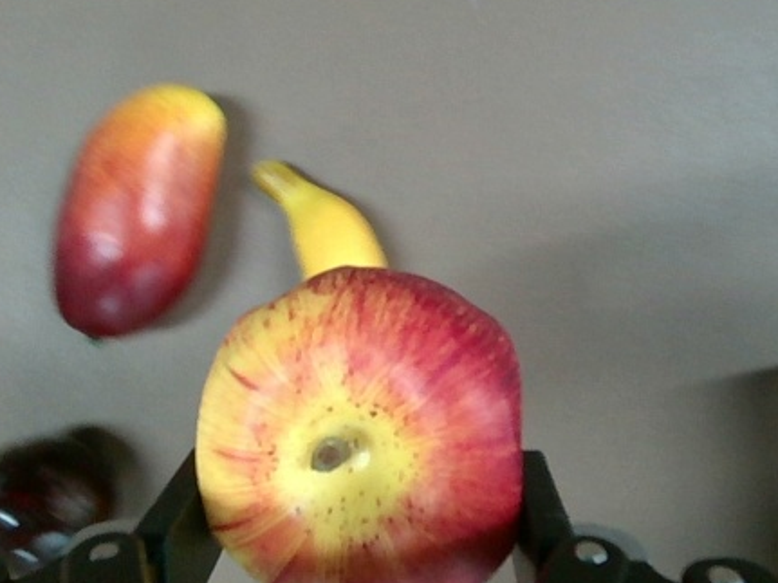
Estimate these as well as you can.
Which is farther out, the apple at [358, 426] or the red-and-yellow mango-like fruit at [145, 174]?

red-and-yellow mango-like fruit

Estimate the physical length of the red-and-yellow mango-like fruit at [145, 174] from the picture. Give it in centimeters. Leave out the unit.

11.6

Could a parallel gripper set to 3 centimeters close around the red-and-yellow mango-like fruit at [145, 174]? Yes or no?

no

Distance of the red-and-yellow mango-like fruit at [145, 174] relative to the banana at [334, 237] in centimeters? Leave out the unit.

8.7

